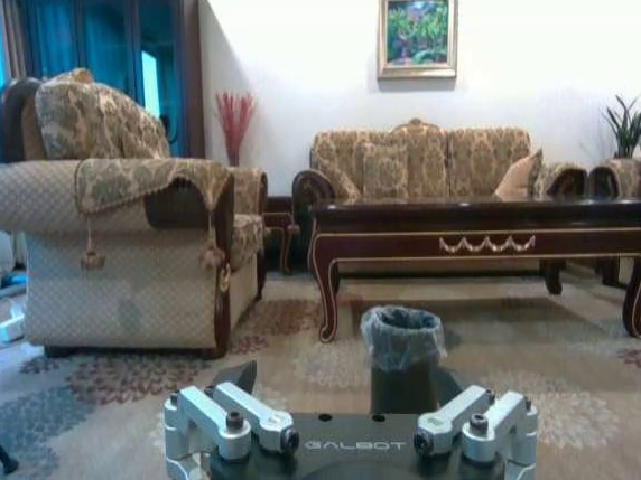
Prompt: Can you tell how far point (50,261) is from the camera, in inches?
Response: 62.9

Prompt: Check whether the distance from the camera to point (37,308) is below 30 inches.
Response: No.

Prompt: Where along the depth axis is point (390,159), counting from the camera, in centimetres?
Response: 322.5

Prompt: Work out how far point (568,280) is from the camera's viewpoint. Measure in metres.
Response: 2.649

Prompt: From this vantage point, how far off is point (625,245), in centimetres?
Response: 164.5

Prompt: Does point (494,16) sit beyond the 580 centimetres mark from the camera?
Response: No.

